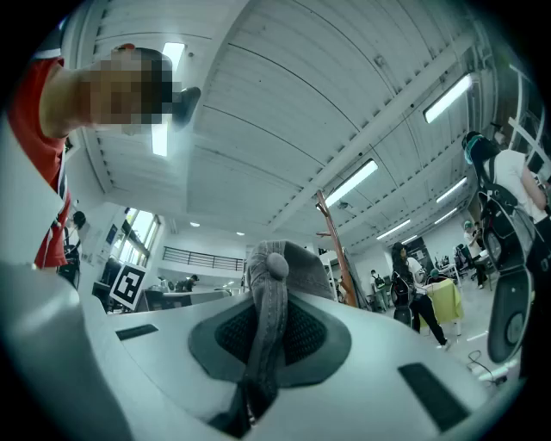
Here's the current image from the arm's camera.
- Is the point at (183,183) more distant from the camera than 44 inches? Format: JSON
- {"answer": true}
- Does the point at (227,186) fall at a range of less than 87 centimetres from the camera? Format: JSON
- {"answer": false}
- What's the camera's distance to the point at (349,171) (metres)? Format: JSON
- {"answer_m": 2.085}
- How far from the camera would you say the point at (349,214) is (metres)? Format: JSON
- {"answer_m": 3.249}
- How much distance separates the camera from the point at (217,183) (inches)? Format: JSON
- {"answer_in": 80.9}
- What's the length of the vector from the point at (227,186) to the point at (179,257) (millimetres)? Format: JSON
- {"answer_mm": 4597}
